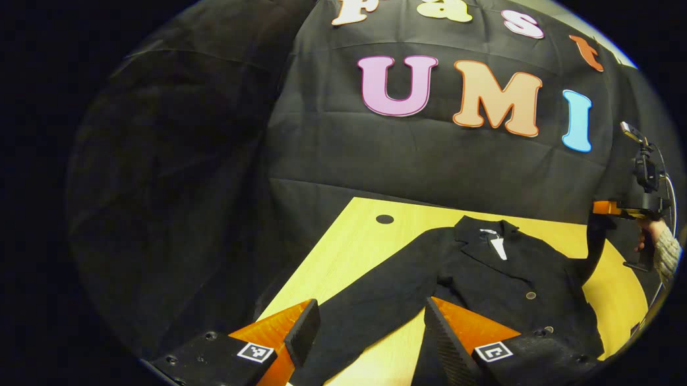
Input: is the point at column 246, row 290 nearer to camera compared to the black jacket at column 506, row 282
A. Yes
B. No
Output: B. No
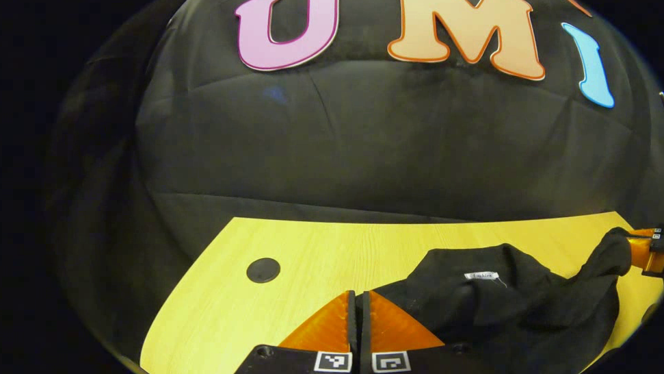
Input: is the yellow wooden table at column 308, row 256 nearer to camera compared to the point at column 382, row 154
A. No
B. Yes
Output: B. Yes
